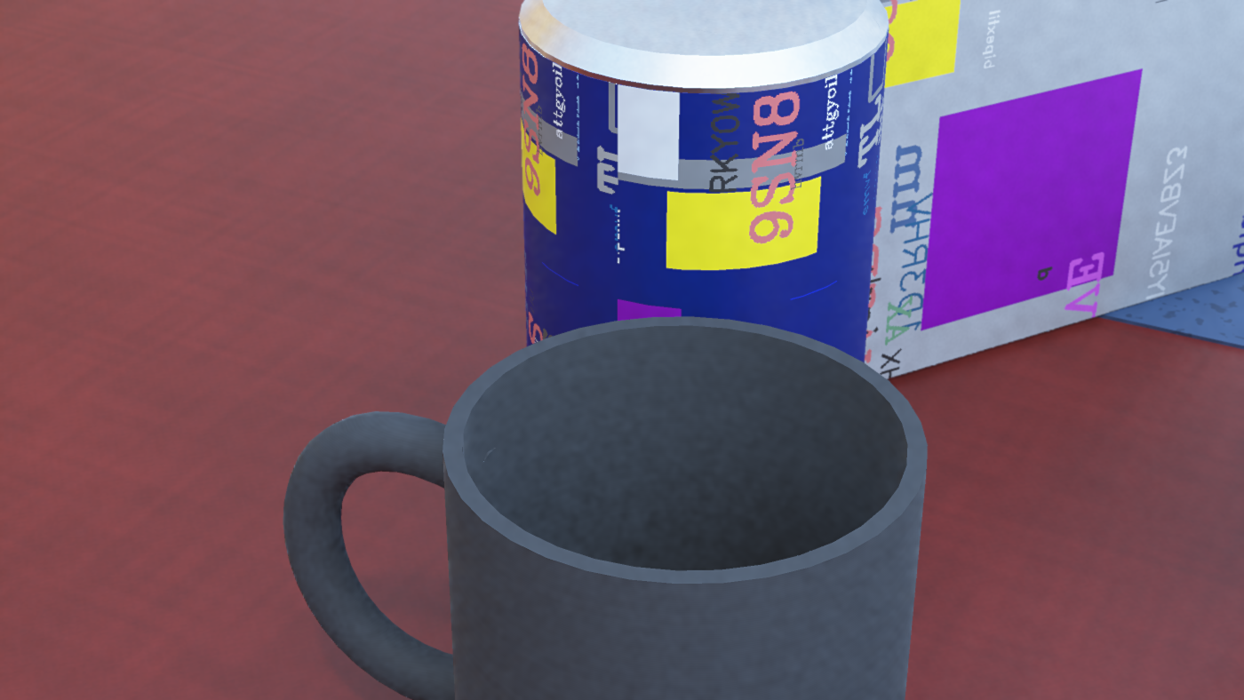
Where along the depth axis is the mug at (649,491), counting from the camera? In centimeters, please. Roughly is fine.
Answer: 36 cm
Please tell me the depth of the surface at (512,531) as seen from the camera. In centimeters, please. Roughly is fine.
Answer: 29 cm
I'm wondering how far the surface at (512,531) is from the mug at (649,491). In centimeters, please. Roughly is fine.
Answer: 7 cm
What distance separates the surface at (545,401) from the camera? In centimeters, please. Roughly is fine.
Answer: 34 cm
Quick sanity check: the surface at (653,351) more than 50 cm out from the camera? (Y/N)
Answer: N
